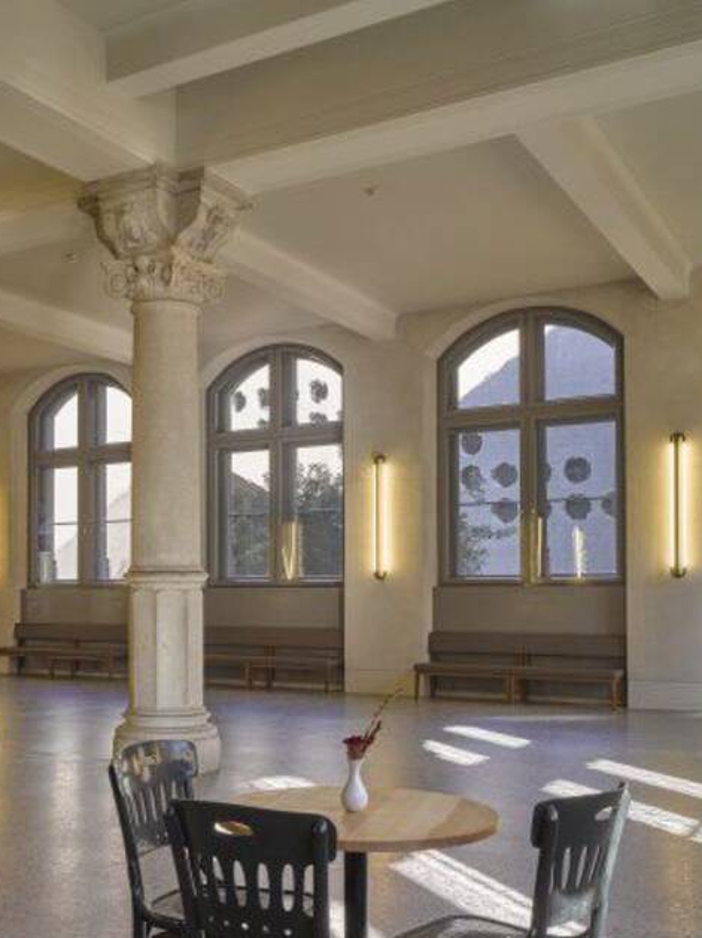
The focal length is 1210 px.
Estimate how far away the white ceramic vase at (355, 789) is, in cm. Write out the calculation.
Edges: (351, 759), (359, 813)
Actual size: about 15.5 cm
Size in the image = sqrt((359 - 351)^2 + (813 - 759)^2) = 55 px
Depth = focal length * actual size / size in the image = 1210 * 15.5 / 55 = 341.0 cm
